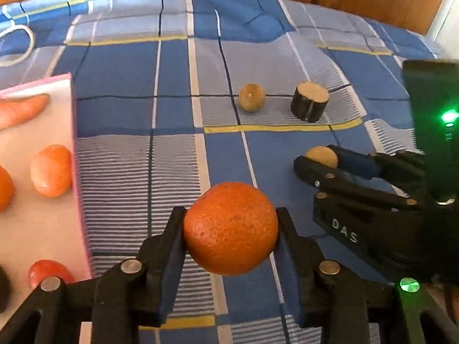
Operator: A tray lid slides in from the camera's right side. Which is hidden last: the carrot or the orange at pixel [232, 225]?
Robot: the carrot
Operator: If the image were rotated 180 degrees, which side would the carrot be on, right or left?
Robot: right
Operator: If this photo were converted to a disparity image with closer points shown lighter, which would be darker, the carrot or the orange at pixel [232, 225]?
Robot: the carrot
